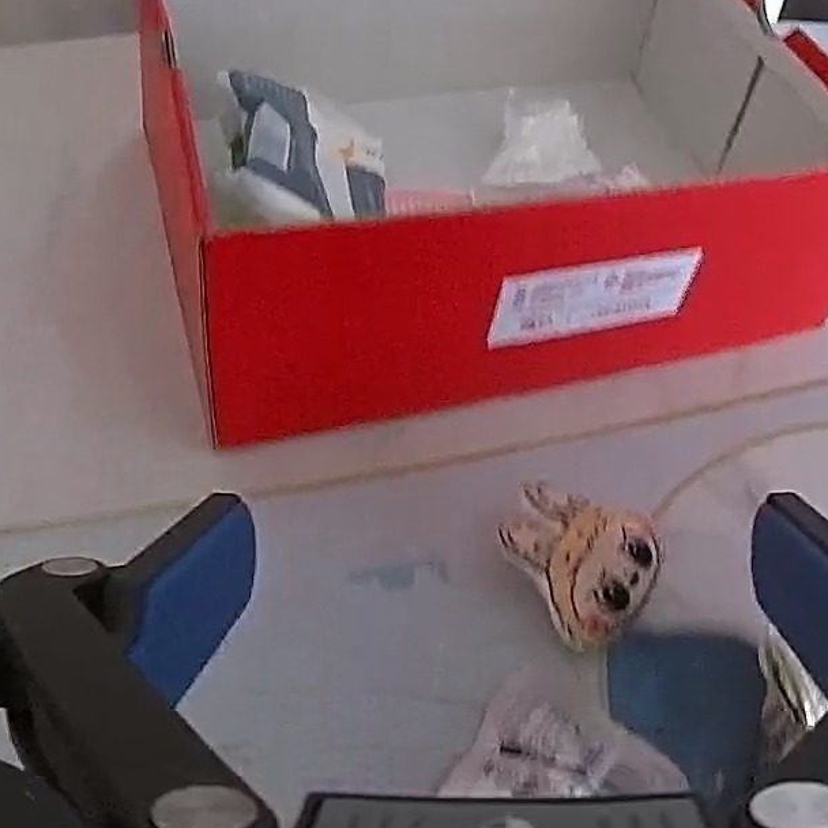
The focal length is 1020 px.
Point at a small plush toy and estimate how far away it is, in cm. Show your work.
Position in the image: (595, 561)
Edge pixels: (510, 522), (642, 604)
Size in the image = sqrt((642 - 510)**2 + (604 - 522)**2) = 155 px
Physical size ~ 5.1 cm
Depth = focal length * physical size / size in the image = 1020 * 5.1 / 155 = 33.6 cm
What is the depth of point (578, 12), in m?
0.532
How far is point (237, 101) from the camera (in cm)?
40.4
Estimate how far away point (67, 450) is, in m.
0.346
